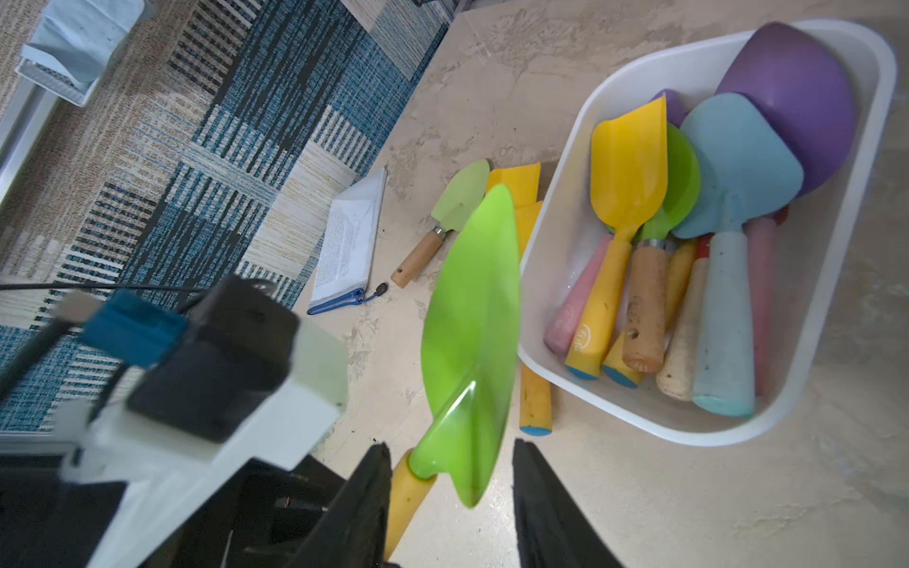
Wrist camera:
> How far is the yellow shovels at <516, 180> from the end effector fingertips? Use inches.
about 12.3 inches
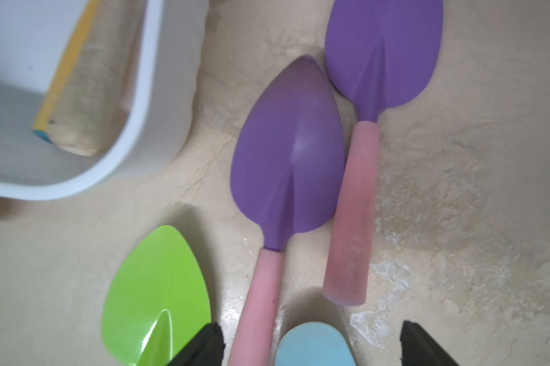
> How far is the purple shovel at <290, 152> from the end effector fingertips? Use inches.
about 4.2 inches
